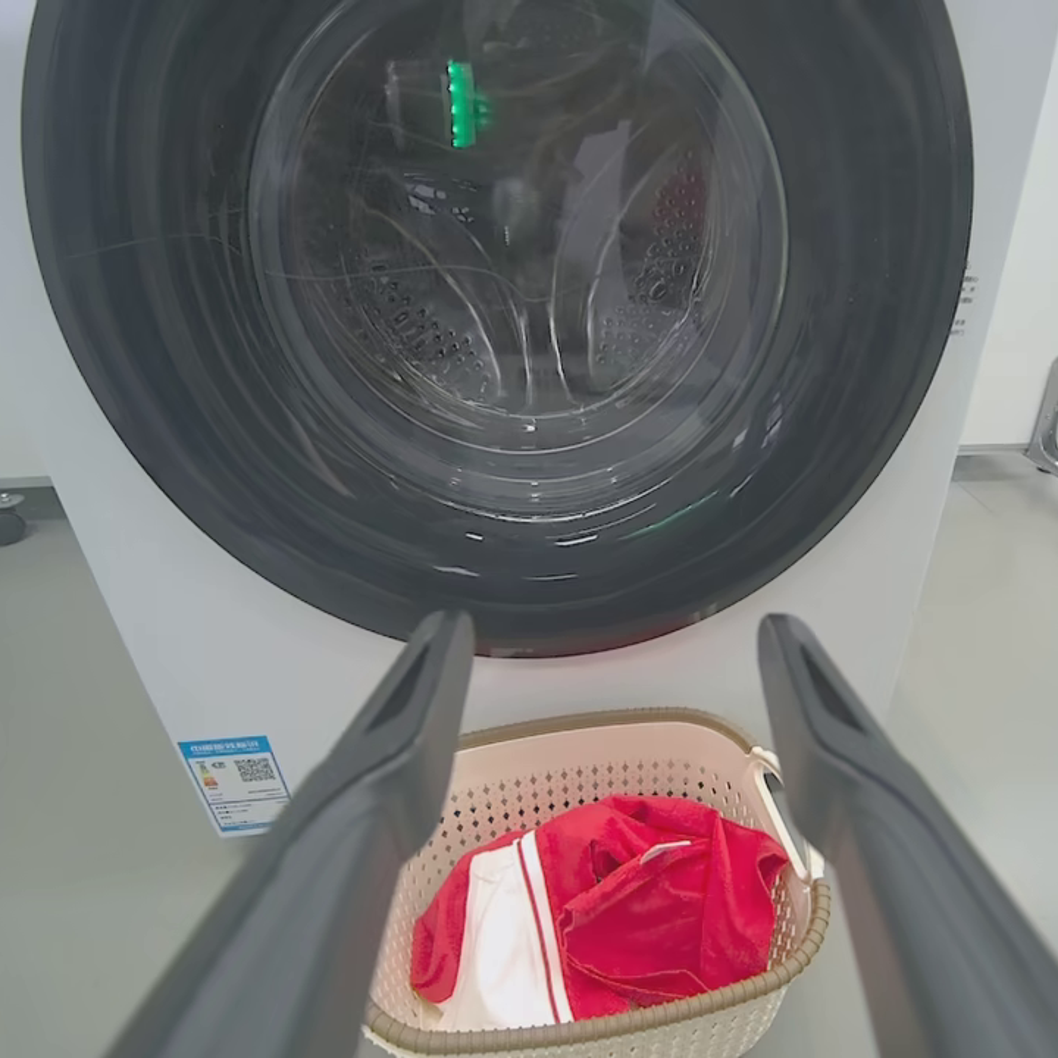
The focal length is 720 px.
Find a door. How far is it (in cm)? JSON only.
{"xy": [127, 366], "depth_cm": 35.8}
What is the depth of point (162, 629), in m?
0.473
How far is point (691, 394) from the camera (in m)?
0.469
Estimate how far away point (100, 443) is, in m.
0.407
